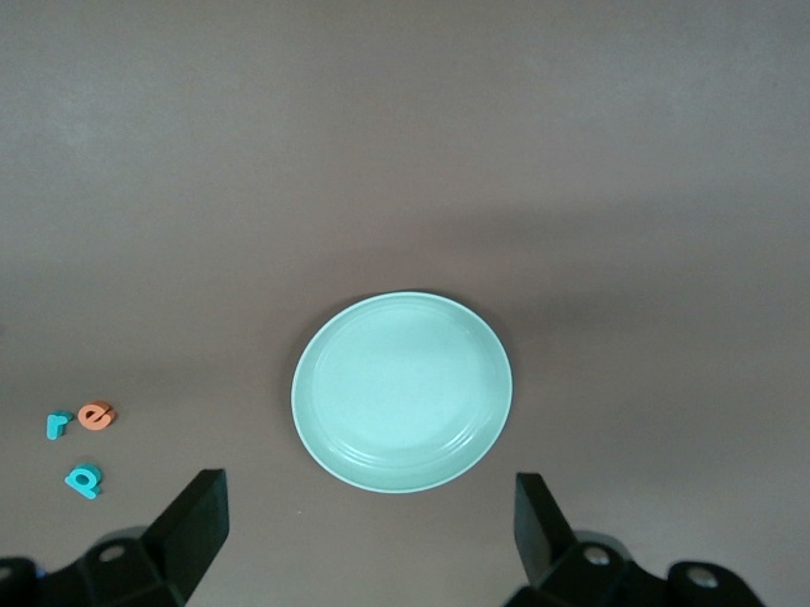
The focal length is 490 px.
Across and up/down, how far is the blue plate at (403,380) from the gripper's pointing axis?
0.9 cm right, then 4.3 cm down
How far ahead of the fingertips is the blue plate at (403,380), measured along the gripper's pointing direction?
29.0 cm
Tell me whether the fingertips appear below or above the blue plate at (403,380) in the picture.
below
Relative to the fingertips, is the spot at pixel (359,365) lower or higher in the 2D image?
higher
